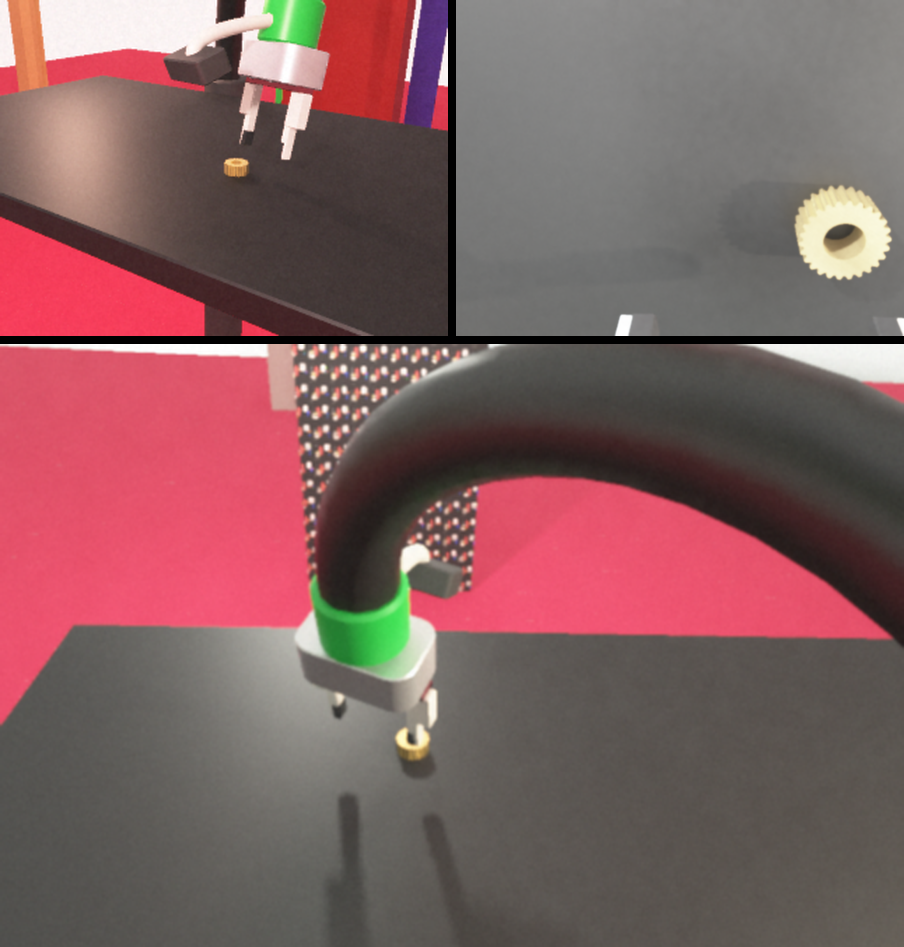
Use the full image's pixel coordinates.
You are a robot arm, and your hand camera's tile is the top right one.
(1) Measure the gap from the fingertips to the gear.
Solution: approx. 38 millimeters
